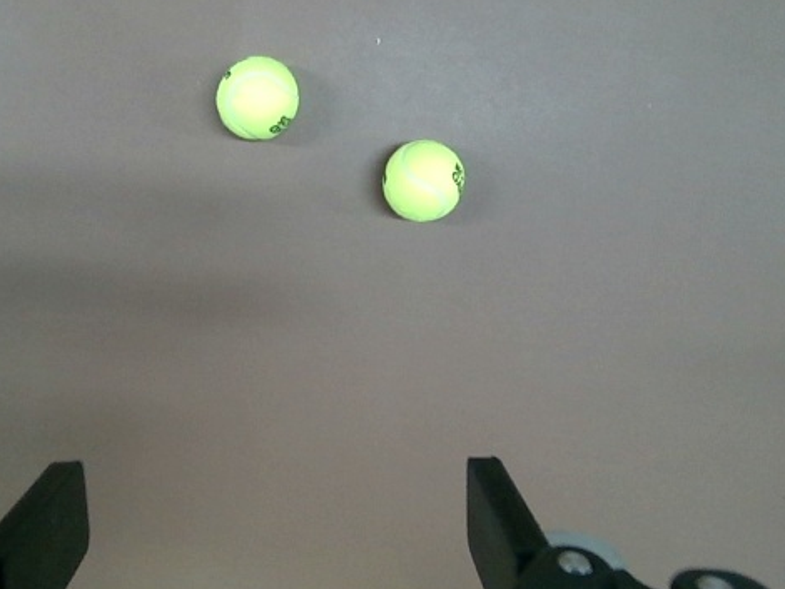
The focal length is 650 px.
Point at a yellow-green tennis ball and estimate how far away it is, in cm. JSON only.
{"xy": [258, 97], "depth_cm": 50.8}
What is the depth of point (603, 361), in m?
0.61
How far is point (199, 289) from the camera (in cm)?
59.3
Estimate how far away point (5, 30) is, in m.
0.55
